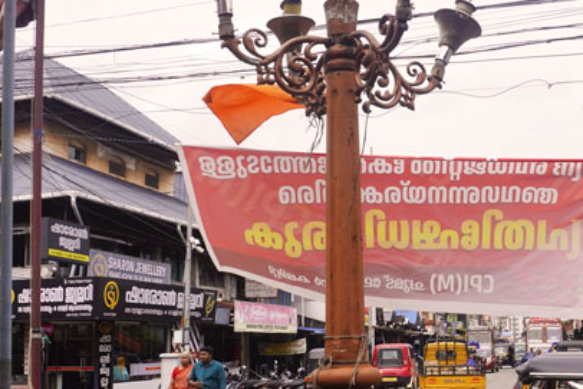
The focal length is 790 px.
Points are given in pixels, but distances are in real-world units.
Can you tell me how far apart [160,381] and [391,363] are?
12.6 m

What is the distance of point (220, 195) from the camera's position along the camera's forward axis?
20.0 feet

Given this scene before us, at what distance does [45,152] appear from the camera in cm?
2761

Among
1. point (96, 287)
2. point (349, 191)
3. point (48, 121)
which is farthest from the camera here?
point (48, 121)

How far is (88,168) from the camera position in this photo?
94.8ft

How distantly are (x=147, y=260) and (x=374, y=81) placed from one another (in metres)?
23.3

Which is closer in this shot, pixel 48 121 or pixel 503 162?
pixel 503 162

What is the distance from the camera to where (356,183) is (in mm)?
5400

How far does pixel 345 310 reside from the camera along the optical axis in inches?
206

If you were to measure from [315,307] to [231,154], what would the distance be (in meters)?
36.1

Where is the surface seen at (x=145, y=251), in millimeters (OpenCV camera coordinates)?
(-5421, 2200, 30859)

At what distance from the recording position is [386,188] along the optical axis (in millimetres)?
6030

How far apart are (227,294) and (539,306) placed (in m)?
30.0

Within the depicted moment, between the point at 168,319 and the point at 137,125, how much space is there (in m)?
9.71

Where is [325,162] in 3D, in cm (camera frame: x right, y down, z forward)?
(27, -24, 603)

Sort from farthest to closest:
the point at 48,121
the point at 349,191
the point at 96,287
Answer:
the point at 48,121 > the point at 96,287 > the point at 349,191

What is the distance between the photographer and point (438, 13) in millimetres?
6158

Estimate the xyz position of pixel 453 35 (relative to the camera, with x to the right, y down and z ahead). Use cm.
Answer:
(131, -128, 627)

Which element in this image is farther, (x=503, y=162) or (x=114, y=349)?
(x=114, y=349)

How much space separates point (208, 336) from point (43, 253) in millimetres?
11143

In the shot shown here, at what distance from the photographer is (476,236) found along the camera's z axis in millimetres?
5768

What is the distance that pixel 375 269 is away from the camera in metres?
5.98

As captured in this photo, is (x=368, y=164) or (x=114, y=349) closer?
(x=368, y=164)
